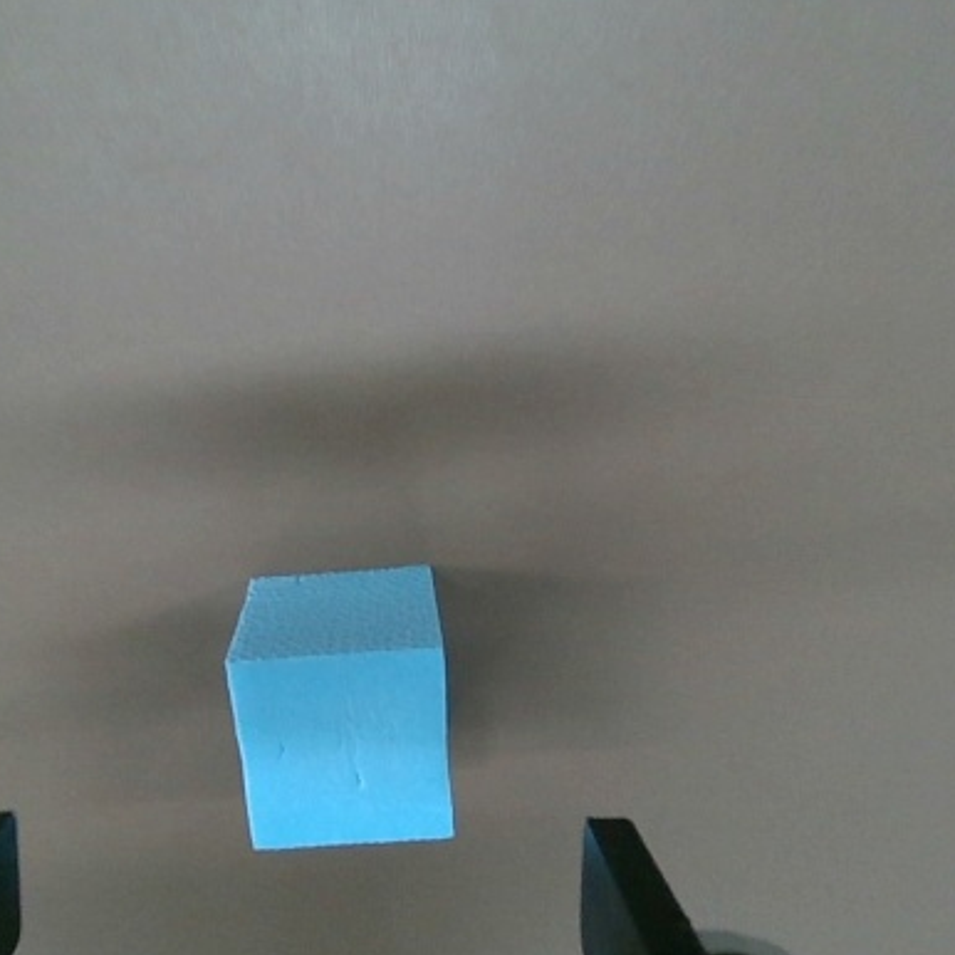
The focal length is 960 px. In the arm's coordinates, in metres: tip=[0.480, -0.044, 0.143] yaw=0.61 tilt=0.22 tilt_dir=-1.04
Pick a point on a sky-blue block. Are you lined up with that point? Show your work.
Sky-blue block: pixel (337, 654)
Going straight down, the gripper lands at: (339, 527)
Error right in the image ≈ 0.002 m
Error up in the image ≈ -0.013 m
Image right, in the arm's axes = (cos(yaw), sin(yaw)) = (cos(0.61), sin(0.61)) = (0.820, 0.573)
Image up, in the arm's axes = (-sin(yaw), cos(yaw)) = (-0.573, 0.820)
Move = error right * image right + error up * image up = 0.002 * (0.820, 0.573) + (-0.013) * (-0.573, 0.820) = (0.009, -0.010) m
New position = tip + move = (0.480, -0.044) + (0.009, -0.010) = (0.489, -0.054) m
Distance to move = sqrt(0.009^2 + (-0.010)^2) = 0.013 m
Lined up (within 0.02 m)? 0.013 < 0.02, so yes
